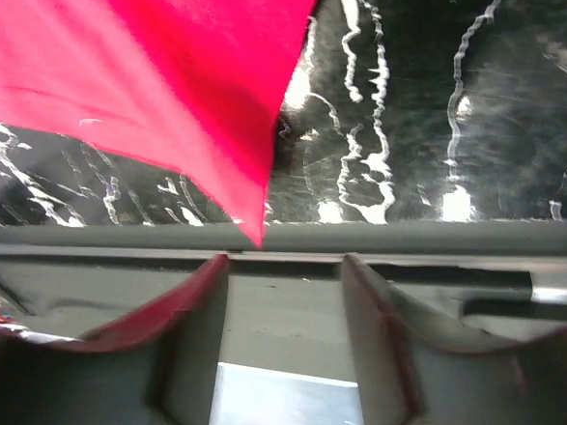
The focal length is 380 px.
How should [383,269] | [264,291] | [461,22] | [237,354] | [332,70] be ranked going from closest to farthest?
[461,22], [332,70], [383,269], [264,291], [237,354]

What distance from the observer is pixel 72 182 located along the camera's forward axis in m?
0.234

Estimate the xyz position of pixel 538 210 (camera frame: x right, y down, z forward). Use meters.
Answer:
(0.105, -0.001, 0.152)

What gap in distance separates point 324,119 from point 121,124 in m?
0.103

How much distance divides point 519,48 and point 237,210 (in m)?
0.130

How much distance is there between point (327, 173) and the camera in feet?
0.564

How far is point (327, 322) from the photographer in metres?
0.248

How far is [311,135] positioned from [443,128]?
0.053 metres

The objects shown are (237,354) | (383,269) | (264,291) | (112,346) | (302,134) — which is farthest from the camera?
(237,354)

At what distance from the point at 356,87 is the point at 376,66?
0.035ft

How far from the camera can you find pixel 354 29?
0.423ft

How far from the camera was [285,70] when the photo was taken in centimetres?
14.6

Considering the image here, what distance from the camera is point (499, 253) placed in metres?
0.176

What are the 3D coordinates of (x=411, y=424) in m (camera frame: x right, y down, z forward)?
(0.023, 0.038, 0.067)

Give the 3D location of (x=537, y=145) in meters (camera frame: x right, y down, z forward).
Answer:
(0.093, -0.025, 0.136)

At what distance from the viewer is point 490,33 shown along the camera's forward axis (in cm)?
11.7

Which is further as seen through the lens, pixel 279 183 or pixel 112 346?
pixel 279 183

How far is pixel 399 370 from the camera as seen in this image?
72 millimetres

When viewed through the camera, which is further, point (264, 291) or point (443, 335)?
point (264, 291)

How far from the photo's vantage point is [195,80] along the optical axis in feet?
0.512

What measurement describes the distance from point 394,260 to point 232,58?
0.128 metres

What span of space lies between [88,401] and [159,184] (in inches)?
6.72

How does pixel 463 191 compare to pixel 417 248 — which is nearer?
pixel 463 191
